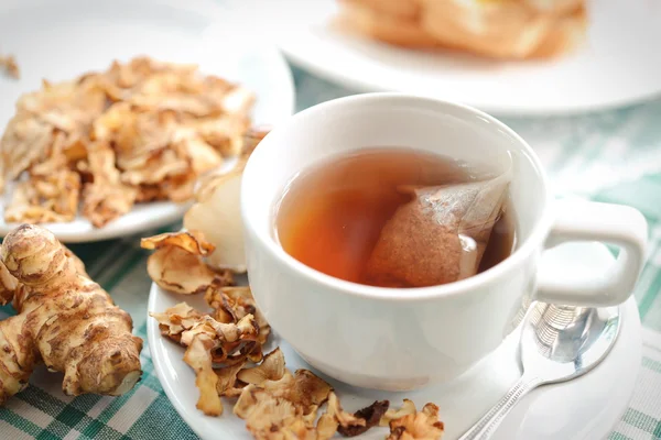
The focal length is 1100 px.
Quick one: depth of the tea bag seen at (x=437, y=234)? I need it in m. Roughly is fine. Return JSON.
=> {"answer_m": 0.32}
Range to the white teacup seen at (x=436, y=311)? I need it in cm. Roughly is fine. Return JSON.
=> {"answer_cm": 28}
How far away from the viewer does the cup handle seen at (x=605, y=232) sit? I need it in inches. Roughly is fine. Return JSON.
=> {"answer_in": 12}
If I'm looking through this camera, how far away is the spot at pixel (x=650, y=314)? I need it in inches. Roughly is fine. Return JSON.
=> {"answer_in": 15}
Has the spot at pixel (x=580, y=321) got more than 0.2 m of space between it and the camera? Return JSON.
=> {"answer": true}
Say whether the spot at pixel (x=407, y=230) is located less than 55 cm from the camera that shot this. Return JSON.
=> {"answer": true}
